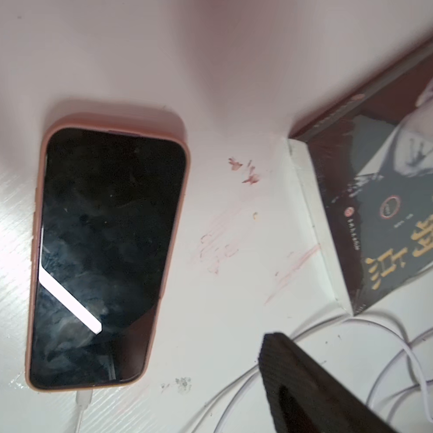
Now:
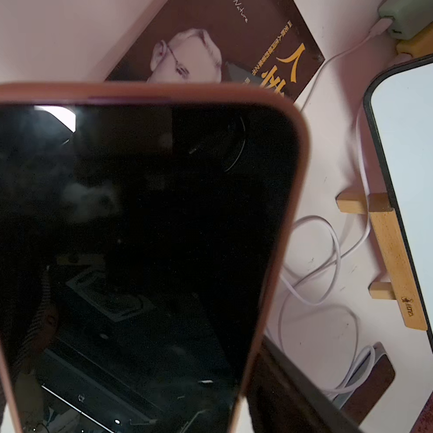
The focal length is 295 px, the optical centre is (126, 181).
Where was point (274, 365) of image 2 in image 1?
on the gripper
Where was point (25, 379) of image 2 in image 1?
moved
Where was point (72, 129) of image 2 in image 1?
moved
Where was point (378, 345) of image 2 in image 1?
out of view
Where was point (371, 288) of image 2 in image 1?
out of view
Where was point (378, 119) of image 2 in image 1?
out of view
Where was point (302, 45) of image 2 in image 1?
out of view
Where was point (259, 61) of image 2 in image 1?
out of view
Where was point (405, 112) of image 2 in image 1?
out of view
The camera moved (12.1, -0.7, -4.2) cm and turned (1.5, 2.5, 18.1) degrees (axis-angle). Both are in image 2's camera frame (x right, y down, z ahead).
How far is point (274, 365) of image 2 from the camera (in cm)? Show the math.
Match in image 1: it moves with the camera, so can't triangulate
Depth ≈ 7.8 cm
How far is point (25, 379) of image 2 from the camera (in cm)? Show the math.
Match in image 1: it moved, so can't triangulate
Depth ≈ 8.7 cm
